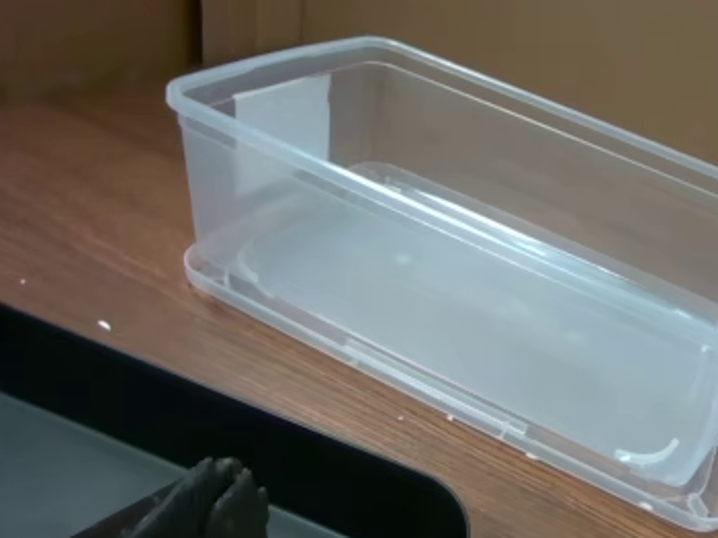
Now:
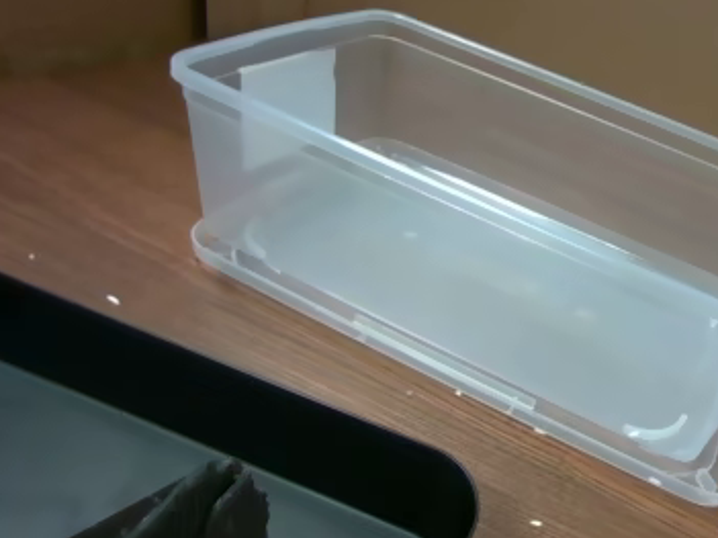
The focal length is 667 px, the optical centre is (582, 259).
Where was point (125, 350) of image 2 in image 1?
[116, 377]
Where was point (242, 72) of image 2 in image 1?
[236, 99]
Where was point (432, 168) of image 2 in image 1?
[426, 193]
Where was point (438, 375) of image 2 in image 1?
[430, 400]
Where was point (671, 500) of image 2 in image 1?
[663, 525]
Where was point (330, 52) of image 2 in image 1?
[324, 78]
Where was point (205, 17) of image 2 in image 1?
[200, 38]
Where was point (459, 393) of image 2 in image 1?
[450, 418]
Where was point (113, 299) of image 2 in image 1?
[105, 325]
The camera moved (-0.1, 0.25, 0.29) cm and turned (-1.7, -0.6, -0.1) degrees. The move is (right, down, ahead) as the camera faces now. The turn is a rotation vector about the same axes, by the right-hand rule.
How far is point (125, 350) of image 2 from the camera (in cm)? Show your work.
Same point in image 1: (116, 377)
Lens distortion: small
With the camera's turn undone = (116, 377) rotated by (1.7, 0.6, 0.1) degrees = (128, 355)
Disparity in y = 355 − 350 = 5 px, too small to triangulate
Depth by eye ≈ 25.8 cm
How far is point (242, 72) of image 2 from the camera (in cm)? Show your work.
Same point in image 1: (236, 99)
Lens distortion: small
With the camera's turn undone = (236, 99) rotated by (1.7, 0.6, 0.1) degrees = (243, 78)
Disparity in y = 78 − 72 = 6 px, too small to triangulate
Depth by eye ≈ 35.9 cm
